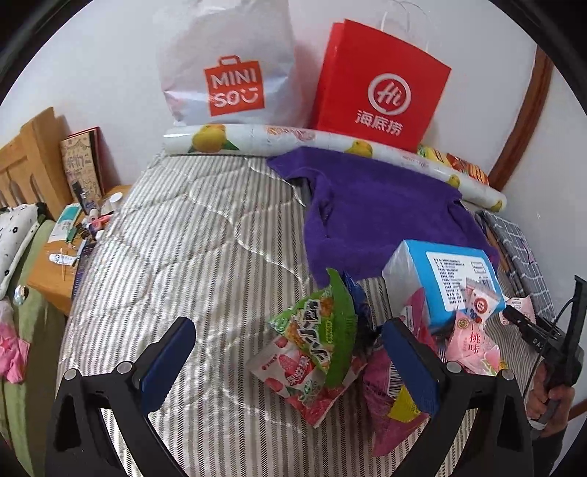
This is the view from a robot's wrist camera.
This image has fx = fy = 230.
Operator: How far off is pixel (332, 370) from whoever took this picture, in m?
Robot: Approximately 0.115 metres.
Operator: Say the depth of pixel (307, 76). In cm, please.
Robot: Approximately 37.7 centimetres.
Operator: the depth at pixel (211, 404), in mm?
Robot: Approximately 137 millimetres.
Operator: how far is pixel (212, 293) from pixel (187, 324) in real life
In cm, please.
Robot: Approximately 10.3 centimetres.
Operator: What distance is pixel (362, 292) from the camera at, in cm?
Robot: Approximately 17.7 centimetres.
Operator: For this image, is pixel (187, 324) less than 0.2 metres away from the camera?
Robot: Yes.
